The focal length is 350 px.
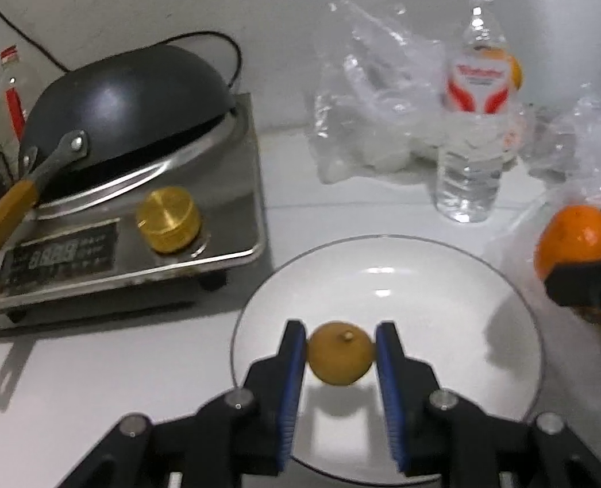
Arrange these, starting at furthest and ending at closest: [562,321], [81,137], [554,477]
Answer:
[81,137]
[562,321]
[554,477]

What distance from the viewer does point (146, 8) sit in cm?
45.3

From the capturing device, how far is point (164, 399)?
0.199m

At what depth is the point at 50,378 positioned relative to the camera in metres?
0.213

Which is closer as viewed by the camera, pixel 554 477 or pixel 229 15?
pixel 554 477

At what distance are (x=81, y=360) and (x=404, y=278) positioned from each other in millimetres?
257

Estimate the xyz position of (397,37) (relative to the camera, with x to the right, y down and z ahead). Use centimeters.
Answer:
(8.8, -19.8, 28.5)

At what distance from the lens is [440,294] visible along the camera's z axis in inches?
8.91

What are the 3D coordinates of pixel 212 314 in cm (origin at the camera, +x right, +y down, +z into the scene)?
(-6.8, 5.3, 25.8)

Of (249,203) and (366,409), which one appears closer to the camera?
(366,409)

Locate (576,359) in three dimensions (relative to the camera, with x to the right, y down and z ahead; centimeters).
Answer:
(18.0, 7.7, 17.0)

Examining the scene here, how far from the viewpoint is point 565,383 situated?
15.8 centimetres

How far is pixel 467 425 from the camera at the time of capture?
0.064m

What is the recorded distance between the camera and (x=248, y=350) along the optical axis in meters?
0.193

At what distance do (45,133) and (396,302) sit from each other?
0.367m

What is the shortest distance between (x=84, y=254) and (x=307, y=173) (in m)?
0.294

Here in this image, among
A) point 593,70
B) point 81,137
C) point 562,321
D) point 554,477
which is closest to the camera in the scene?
point 554,477

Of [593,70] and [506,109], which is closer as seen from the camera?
[506,109]

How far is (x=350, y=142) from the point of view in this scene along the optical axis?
38.9 cm

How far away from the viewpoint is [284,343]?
109 millimetres

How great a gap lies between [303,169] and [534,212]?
287 mm

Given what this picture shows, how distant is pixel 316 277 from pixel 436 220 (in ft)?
0.502

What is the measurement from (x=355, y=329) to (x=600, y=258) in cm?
10.4
